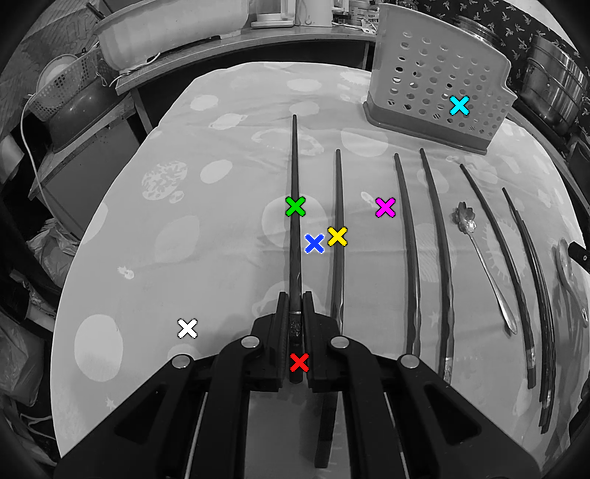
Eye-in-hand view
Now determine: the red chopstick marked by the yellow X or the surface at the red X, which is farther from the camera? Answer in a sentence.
Of the two, the red chopstick marked by the yellow X and the surface at the red X, the farther is the red chopstick marked by the yellow X.

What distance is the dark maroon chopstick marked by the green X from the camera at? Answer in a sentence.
The dark maroon chopstick marked by the green X appears at a camera distance of 0.162 m.

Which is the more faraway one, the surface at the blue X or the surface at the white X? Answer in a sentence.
Of the surface at the blue X and the surface at the white X, the one with the larger depth is the surface at the blue X.

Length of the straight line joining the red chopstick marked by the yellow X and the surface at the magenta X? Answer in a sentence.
The vector from the red chopstick marked by the yellow X to the surface at the magenta X has a length of 0.048 m.

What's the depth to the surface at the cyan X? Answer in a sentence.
From where the picture was taken, the surface at the cyan X is about 0.169 m away.

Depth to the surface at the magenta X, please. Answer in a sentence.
The z-distance from the camera to the surface at the magenta X is 0.164 m.

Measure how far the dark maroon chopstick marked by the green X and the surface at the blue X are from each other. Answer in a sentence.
The distance from the dark maroon chopstick marked by the green X to the surface at the blue X is 0.032 m.

